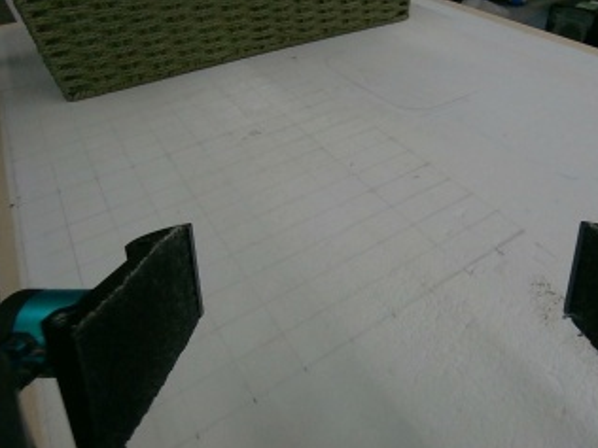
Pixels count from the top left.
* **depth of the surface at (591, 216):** 0.22 meters
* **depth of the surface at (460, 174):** 0.26 meters
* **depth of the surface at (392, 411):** 0.16 meters
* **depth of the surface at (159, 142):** 0.32 meters
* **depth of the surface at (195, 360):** 0.18 meters
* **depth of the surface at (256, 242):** 0.23 meters
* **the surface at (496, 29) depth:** 0.45 meters
